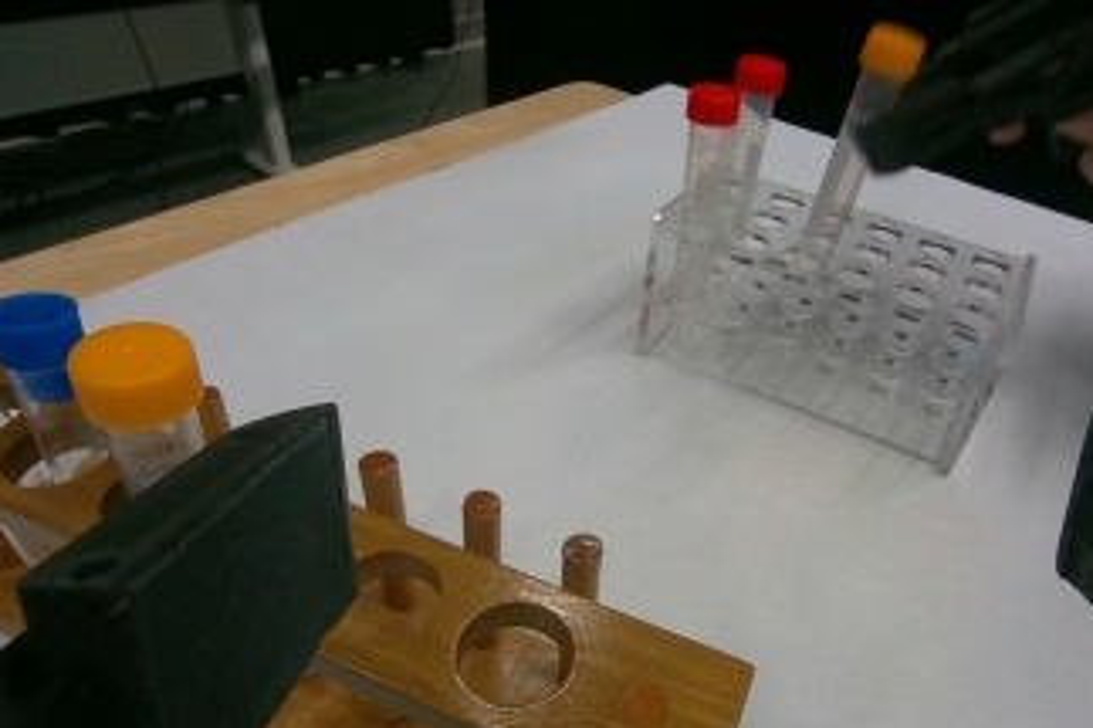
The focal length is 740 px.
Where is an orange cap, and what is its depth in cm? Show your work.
Location: (137, 374)
Opposite edges: (123, 327), (149, 429)
Apparent span = √((149 − 123)² + (429 − 327)²) = 105 px
Physical span ≈ 2.1 cm
Distance = focal length × physical span ÷ apparent span = 740 × 2.1 ÷ 105 = 14.8 cm
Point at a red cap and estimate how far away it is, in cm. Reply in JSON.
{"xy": [712, 99], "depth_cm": 28.4}
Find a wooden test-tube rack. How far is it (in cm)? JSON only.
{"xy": [455, 695], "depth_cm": 13.6}
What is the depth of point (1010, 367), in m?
0.385
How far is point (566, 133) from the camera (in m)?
0.567
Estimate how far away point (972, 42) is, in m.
0.291
